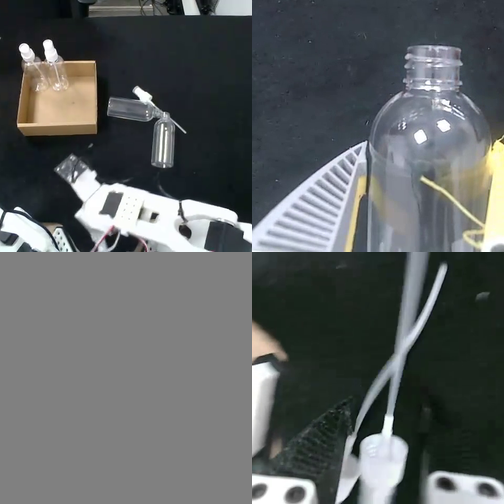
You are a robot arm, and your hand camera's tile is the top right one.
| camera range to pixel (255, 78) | 10 inches |
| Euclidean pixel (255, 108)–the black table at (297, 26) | 3 inches |
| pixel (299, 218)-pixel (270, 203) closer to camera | pixel (299, 218) |
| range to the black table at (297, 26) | 10 inches |
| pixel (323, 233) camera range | 4 inches |
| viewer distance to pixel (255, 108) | 9 inches |
